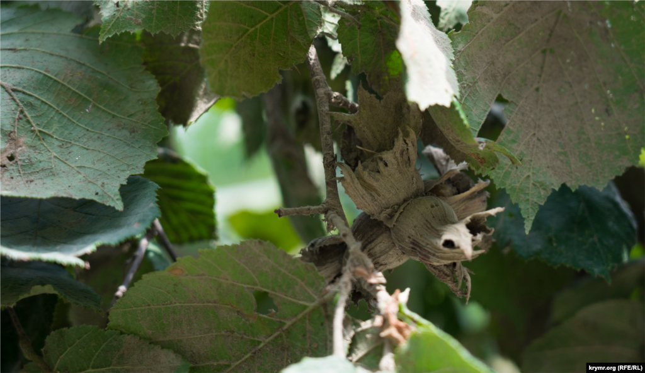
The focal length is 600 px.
Need depth of the tree branch seen at x=27, y=343 from the camera.
(A) 8.7 inches (B) 17.0 inches
A
Looking at this photo, what's the depth of the green leaf seen at x=227, y=309?
(A) 4.2 inches (B) 1.2 inches (C) 7.8 inches (D) 2.3 inches
C
Which one is closer to the lens, the spot at pixel x=135, y=83 or the gray dried bract seen at x=385, y=179, in this image?
(A) the gray dried bract seen at x=385, y=179 (B) the spot at pixel x=135, y=83
A
How far is the tree branch seen at x=27, y=343 located from the green leaf seen at x=227, y=309?
(A) 6.0 inches (B) 3.2 inches (C) 11.2 inches
B
how far apart the gray dried bract seen at x=385, y=179 and the small branch fork seen at x=331, y=201
0.8 inches
The spot at pixel x=463, y=243 and the spot at pixel x=227, y=23: distance?
(A) 4.0 inches (B) 6.1 inches (C) 13.9 inches (D) 9.2 inches
A
Let me check the distance from the spot at pixel x=135, y=83 to the spot at pixel x=211, y=31.
(A) 1.3 inches (B) 4.3 inches (C) 2.3 inches
C
What is the distance between the camera and the small branch fork seen at x=331, y=201?
(A) 7.8 inches (B) 15.7 inches (C) 3.9 inches (D) 31.6 inches
A
